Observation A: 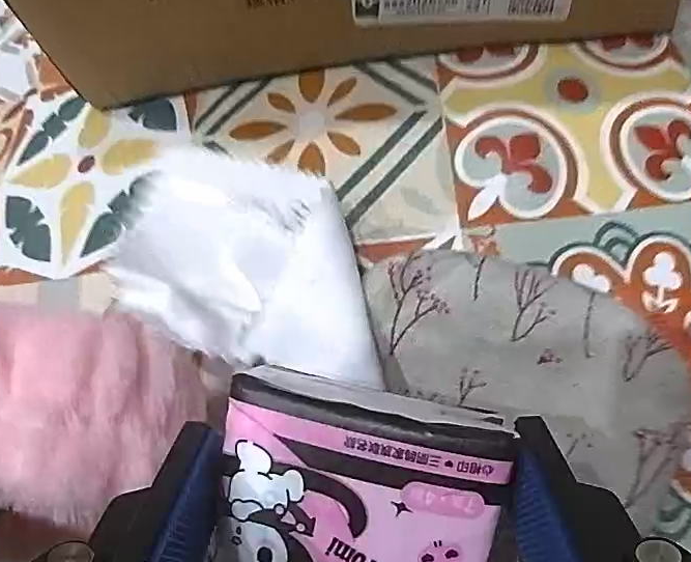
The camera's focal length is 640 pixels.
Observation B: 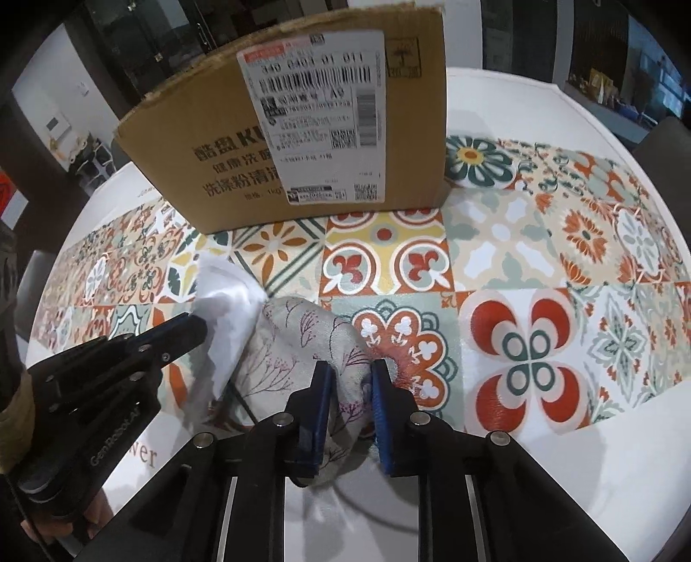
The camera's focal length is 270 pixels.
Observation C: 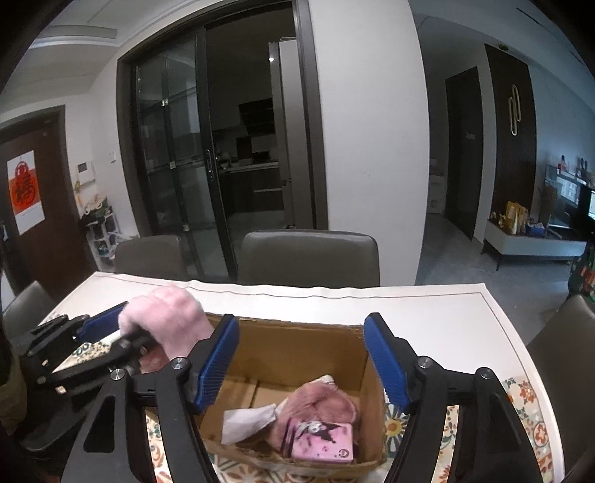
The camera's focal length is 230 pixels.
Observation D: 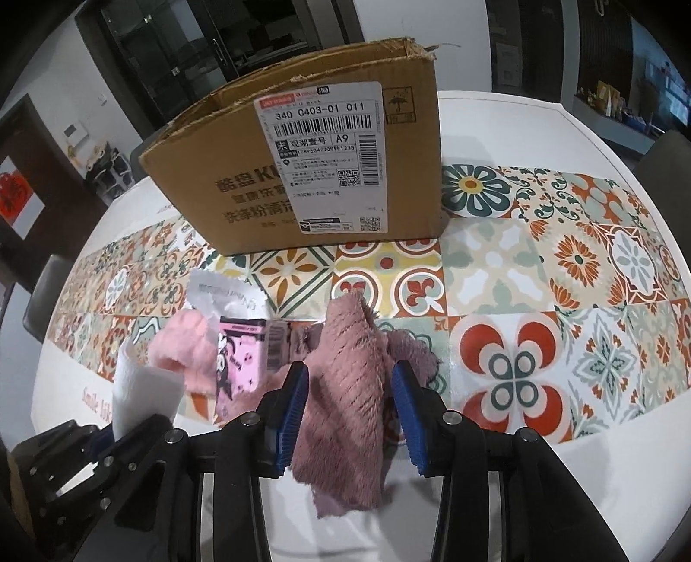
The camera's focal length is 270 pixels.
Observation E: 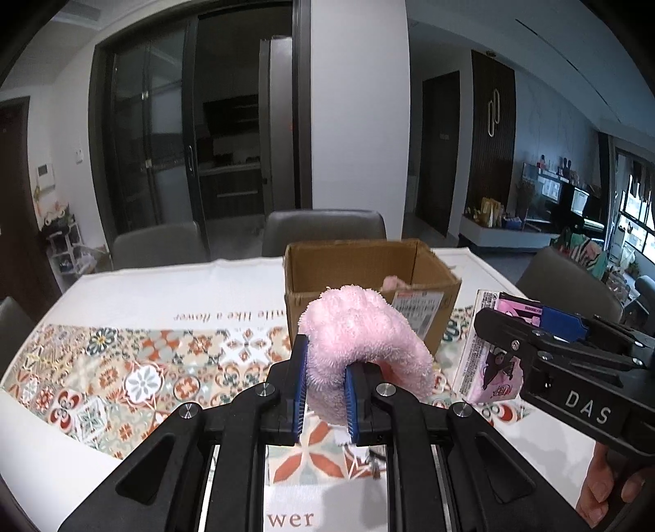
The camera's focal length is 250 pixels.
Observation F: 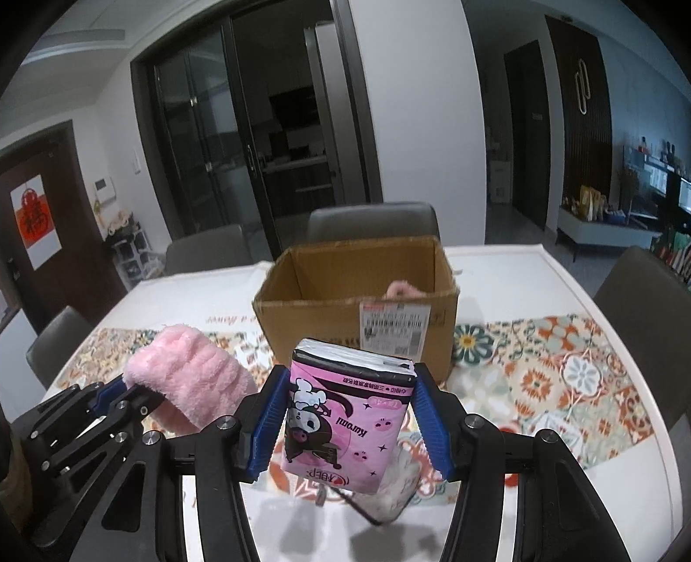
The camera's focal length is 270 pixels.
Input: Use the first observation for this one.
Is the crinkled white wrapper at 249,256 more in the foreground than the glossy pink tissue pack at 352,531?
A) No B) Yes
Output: A
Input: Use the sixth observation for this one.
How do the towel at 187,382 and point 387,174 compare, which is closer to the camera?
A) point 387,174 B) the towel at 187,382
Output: B
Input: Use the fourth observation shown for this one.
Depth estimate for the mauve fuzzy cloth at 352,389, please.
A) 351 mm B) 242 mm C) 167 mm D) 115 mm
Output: D
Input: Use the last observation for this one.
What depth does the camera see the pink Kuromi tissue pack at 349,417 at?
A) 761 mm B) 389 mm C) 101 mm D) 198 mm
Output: C
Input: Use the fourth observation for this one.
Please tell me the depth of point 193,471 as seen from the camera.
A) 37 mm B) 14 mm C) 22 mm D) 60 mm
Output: D
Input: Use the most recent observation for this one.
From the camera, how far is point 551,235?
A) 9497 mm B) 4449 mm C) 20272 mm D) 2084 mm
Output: D
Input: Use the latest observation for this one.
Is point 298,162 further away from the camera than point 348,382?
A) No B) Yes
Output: B
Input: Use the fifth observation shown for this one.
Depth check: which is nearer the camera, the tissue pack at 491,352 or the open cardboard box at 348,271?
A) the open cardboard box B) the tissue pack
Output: B
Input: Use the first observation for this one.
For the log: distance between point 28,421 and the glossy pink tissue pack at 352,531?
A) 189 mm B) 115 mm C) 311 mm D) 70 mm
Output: D
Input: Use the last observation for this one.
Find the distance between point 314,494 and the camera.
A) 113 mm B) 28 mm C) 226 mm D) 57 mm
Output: C
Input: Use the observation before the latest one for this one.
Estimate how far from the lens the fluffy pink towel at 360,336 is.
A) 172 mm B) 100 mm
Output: B
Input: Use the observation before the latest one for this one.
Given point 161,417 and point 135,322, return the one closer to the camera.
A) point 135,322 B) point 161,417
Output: B
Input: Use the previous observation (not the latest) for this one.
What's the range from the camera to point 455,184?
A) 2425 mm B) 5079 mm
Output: A
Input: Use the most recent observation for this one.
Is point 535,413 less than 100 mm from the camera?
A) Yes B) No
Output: B
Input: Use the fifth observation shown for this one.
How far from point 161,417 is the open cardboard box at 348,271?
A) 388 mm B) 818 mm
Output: A
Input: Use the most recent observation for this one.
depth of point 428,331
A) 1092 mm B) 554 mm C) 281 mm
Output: C
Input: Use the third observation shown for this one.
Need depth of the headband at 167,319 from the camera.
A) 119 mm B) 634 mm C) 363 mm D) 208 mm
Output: A
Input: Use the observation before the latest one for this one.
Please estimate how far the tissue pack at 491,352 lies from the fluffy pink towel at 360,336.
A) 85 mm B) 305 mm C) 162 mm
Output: A
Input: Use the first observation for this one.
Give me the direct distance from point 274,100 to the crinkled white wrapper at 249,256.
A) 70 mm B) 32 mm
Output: A
